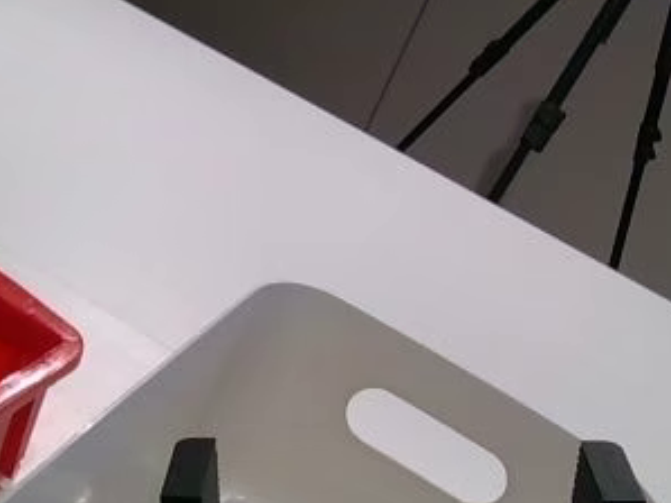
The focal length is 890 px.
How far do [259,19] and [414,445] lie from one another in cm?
133.8

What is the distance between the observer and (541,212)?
180.9 cm

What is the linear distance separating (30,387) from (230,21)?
150.1 centimetres

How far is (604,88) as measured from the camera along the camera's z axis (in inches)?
64.63

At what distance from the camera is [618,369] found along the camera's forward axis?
28.14 inches

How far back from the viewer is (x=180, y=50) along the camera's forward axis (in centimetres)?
89.2

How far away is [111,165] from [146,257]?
113 millimetres

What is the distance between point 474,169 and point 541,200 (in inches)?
6.03

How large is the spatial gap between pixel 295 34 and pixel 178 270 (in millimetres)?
1198

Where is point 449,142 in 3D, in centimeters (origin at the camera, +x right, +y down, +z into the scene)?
(23.1, -22.0, 177.6)

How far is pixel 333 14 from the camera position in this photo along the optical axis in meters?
1.700

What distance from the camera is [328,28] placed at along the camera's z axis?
1.716 m

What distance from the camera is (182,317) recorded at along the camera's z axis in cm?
59.5

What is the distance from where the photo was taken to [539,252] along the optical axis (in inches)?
32.40

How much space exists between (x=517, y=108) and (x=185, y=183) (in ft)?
3.636

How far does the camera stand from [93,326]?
1.816 feet

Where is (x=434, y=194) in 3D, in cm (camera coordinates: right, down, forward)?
(9.4, -5.5, 84.1)

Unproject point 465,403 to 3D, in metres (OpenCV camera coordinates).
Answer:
(0.060, 0.069, 0.404)
